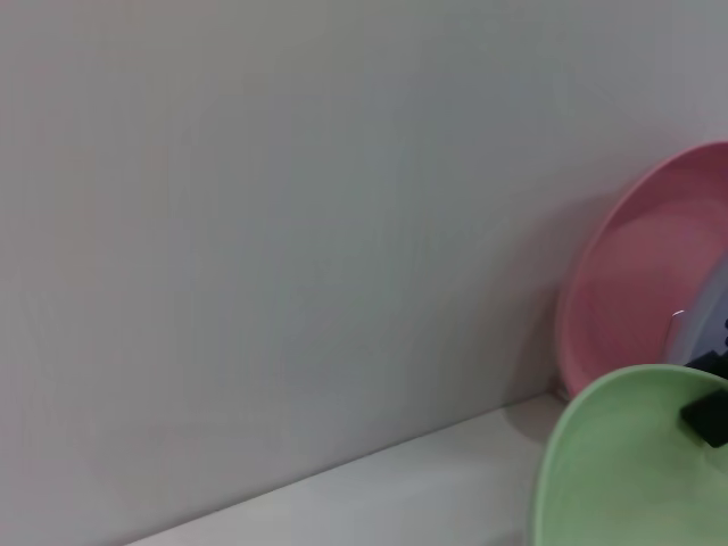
- Depth estimate for the surface at (74, 355), please. Tell me briefly.
- Roughly 12.9 in.
- Does the surface at (159, 403) lie beyond 27 in of the camera? Return a boolean.
- false
- Where along the depth axis is the surface at (288, 191), counting from the camera? Answer in a sentence.
- The surface at (288, 191) sits about 13.1 in away.
- So how far away from us is the surface at (43, 269) in this picture? Tell me briefly.
- Roughly 11.8 in from the viewpoint.
- From this vantage point, how far off is the surface at (510, 438)? Tell me briefly.
- About 18.5 in from the camera.
- Estimate how far from the lens the surface at (551, 130) is. Answer in a sentence.
- I'd say 15.3 in.
- Depth to the surface at (676, 281), please. Answer in a sentence.
- I'd estimate 18.1 in.
- How far is the surface at (510, 438) located from the surface at (551, 130)? Tell me briefly.
- Around 8.2 in.
